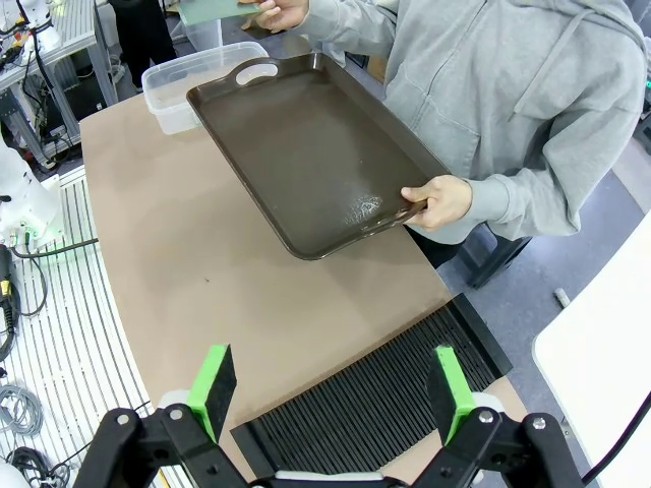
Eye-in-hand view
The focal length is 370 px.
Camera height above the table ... 638 mm
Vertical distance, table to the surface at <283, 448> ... 16 mm
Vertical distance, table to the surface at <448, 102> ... 257 mm
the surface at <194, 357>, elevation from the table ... 0 mm
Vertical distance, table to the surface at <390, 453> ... 18 mm
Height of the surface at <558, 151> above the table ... 310 mm
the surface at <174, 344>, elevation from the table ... 0 mm
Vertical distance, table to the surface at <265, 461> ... 28 mm
